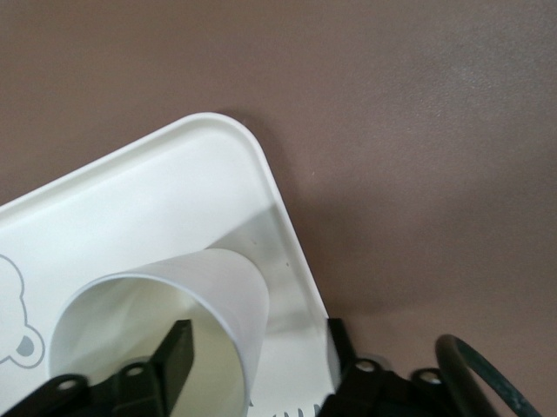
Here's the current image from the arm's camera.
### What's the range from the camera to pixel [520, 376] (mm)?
175

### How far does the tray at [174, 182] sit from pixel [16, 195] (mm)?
115

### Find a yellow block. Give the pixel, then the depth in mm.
yellow block not visible

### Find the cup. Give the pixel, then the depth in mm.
[165, 304], 185 millimeters

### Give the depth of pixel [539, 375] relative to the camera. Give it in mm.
173

